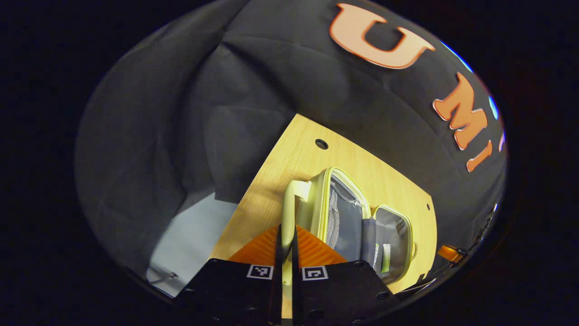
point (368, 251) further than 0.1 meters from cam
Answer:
yes
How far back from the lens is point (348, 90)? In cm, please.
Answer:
Looks like 43.4 centimeters.
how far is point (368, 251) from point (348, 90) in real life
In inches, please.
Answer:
Approximately 22.5 inches.
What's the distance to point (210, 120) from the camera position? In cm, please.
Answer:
The depth is 54.7 centimeters.
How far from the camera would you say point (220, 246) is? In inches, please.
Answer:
Around 8.0 inches.
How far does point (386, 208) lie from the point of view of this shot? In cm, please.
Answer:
That's 34.5 centimeters.
